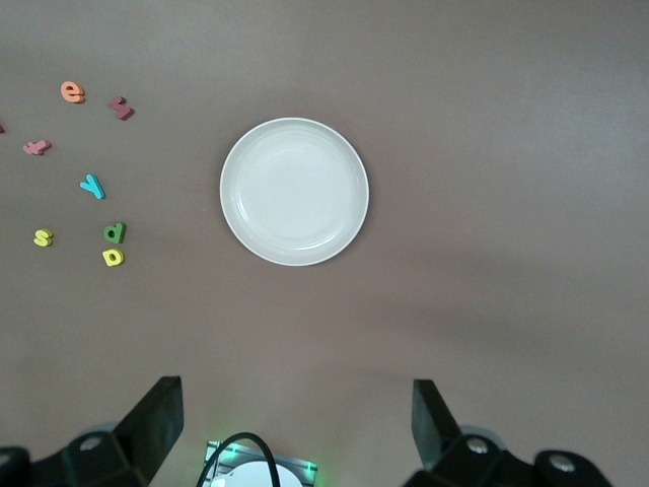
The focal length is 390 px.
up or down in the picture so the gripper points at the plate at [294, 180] up
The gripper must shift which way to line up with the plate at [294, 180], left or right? left
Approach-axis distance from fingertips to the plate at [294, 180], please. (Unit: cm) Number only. 39.0
